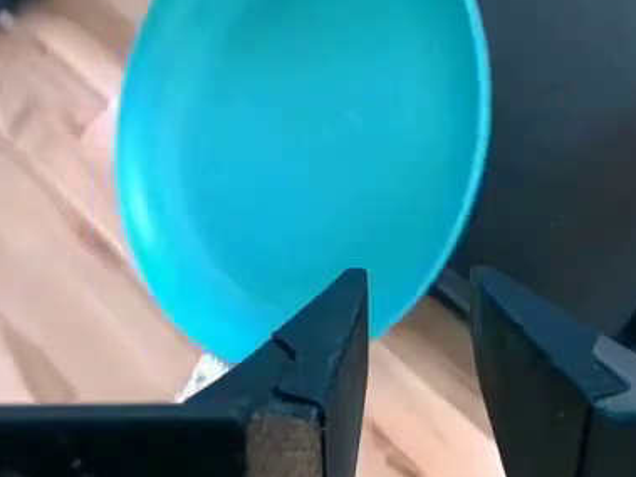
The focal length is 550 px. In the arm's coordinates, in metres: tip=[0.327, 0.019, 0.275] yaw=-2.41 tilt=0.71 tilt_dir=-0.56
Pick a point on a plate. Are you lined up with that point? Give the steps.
Plate: at (312, 111)
Going straight down, the gripper lands at: (482, 349)
Gap right in the image ≈ -0.085 m
Gap up in the image ≈ 0.128 m
Image right, in the arm's axes = (cos(yaw), sin(yaw)) = (cos(-2.41), sin(-2.41)) = (-0.744, -0.668)
Image up, in the arm's axes = (-sin(yaw), cos(yaw)) = (0.668, -0.744)
Move = gap right × image right + gap up × image up = -0.085 × (-0.744, -0.668) + 0.128 × (0.668, -0.744) = (0.149, -0.038) m
Target = tip + move = (0.327, 0.019) + (0.149, -0.038) = (0.476, -0.019) m
Distance to move = √(0.149² + (-0.038)²) = 0.154 m
Lined up (within 0.02 m)? 0.154 ≥ 0.02, so no
